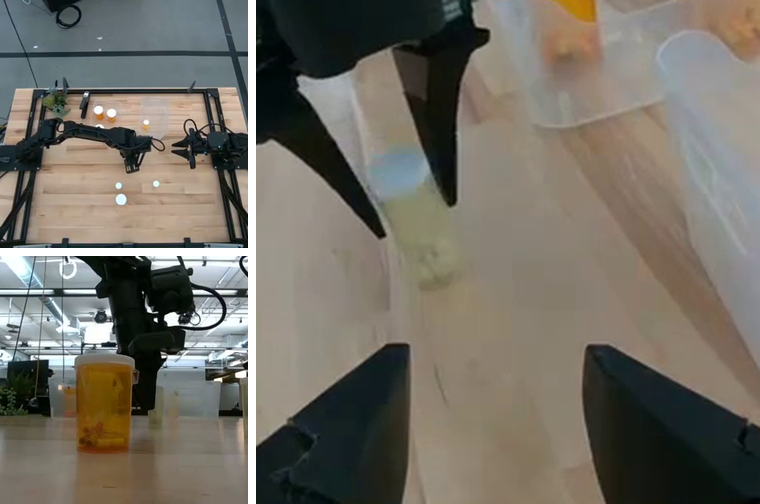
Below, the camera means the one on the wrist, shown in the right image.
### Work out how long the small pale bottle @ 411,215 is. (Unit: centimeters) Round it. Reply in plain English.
The maximum extent of the small pale bottle @ 411,215 is roughly 7 cm.

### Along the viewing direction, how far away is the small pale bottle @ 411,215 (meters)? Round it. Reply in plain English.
From the viewpoint of this photo, the small pale bottle @ 411,215 is 0.27 m away.

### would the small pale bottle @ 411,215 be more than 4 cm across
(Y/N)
N

